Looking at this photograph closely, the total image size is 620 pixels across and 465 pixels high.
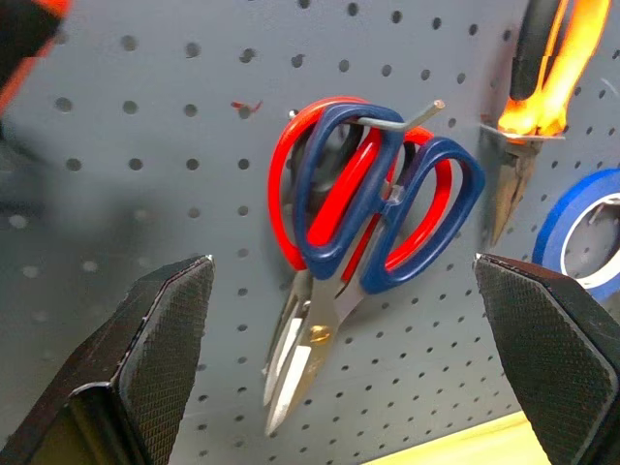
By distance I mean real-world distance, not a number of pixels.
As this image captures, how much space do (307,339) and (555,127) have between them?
0.589 feet

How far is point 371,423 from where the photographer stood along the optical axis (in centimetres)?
30.2

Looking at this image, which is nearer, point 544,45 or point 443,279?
point 544,45

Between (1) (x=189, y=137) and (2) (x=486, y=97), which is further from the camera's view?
(2) (x=486, y=97)

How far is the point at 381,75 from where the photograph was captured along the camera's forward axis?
7.49 inches

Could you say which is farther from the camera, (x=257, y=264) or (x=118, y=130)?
(x=257, y=264)

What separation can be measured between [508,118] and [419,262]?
0.098 meters

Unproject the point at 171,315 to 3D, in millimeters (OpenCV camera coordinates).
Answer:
(-28, 16, 77)

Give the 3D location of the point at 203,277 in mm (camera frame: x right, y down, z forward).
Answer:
(-27, 10, 97)

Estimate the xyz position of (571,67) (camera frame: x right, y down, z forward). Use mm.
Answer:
(137, -89, 196)

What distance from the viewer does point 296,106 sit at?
7.07 inches

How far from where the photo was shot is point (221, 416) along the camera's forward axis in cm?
24.4

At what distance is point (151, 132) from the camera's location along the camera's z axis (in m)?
0.162

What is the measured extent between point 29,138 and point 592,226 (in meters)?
0.363

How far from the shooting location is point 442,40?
19.3cm

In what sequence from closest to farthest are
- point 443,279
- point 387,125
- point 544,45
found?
point 387,125 < point 544,45 < point 443,279

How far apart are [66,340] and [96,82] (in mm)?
125

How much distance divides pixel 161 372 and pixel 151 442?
12mm

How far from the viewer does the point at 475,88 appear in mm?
209

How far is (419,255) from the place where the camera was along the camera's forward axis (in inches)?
7.65

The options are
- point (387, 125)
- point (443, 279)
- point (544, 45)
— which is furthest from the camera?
point (443, 279)

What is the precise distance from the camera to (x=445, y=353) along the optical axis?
297mm

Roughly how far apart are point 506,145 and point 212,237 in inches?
6.93
